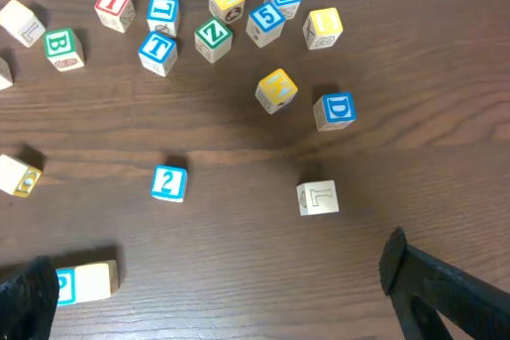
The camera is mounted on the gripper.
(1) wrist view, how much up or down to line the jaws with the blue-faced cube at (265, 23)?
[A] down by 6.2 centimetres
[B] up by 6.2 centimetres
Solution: [B]
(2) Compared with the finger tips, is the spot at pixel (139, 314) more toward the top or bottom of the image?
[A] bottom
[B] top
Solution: [A]
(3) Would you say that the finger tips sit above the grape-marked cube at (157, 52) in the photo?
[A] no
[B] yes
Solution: [A]
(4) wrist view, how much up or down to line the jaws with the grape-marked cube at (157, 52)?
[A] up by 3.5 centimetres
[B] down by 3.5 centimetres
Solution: [A]
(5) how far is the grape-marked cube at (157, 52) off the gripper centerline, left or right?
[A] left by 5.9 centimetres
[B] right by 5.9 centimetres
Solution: [A]
